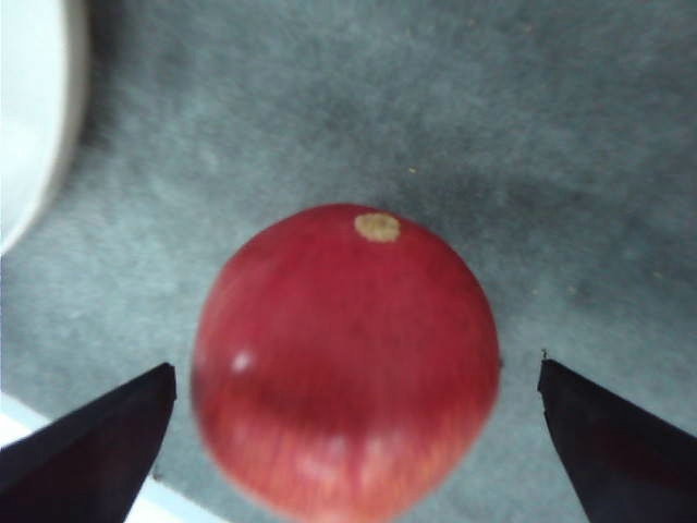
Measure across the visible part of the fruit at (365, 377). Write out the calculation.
Real span ≈ 7.4 cm
Endpoints: (207, 298), (477, 433)
Span in pixels = √((477 - 207)² + (433 - 298)²) = 302 px
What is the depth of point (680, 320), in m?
0.146
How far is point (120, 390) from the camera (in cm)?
10.5
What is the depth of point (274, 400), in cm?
10.2
